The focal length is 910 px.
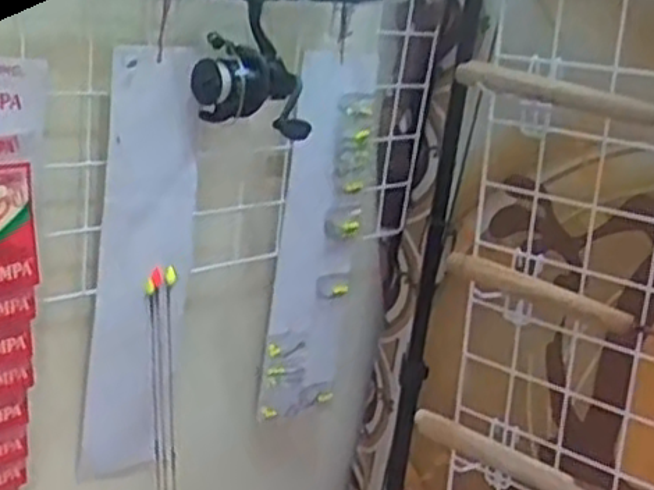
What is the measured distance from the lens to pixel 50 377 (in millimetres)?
814

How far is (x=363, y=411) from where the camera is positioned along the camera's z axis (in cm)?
115.3

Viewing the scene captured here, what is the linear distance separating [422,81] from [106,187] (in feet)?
1.37

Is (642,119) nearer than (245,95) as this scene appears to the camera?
Yes

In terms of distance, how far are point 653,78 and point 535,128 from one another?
0.11 metres

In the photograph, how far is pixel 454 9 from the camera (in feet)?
3.29

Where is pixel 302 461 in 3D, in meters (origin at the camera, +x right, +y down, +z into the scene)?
(-0.030, 0.262, 1.088)

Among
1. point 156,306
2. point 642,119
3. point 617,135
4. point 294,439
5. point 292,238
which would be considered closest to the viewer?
point 642,119

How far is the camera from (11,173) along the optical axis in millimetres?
697

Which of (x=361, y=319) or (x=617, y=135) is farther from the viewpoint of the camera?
(x=361, y=319)

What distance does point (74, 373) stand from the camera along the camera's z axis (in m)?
0.82

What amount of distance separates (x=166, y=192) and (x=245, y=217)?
13.1cm

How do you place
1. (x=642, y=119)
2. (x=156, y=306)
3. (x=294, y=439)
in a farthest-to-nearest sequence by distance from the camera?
(x=294, y=439) → (x=156, y=306) → (x=642, y=119)

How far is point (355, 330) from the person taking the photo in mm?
1088

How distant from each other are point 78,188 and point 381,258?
1.449ft

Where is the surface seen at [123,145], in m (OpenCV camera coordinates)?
(-0.172, -0.084, 0.767)

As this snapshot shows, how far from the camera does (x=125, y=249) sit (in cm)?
80.2

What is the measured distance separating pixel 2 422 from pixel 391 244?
51.5cm

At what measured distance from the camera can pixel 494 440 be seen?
87.2 centimetres

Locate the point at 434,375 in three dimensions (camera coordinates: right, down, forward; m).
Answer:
(0.112, 0.135, 0.936)

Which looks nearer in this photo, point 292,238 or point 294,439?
point 292,238

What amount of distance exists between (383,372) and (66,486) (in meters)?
0.42

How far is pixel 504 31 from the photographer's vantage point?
1023mm
